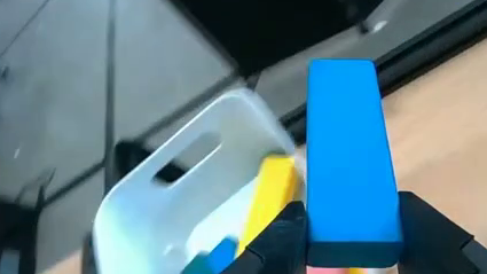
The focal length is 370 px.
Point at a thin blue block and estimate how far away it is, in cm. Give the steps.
Position in the image: (352, 181)
Edge pixels: (307, 164), (390, 162)
Size in the image = sqrt((390 - 307)^2 + (164 - 162)^2) = 83 px
Real size: about 2.3 cm
Depth = focal length * real size / size in the image = 370 * 2.3 / 83 = 10.3 cm
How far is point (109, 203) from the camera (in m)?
0.250
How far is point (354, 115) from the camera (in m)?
0.114
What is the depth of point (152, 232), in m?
0.279
